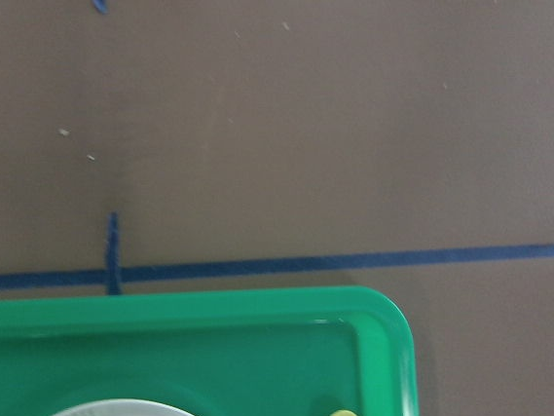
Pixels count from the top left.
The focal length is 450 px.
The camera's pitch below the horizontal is 78°.
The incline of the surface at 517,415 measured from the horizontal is 0°.
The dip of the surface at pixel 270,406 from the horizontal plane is 2°.
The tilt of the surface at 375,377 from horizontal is 39°.
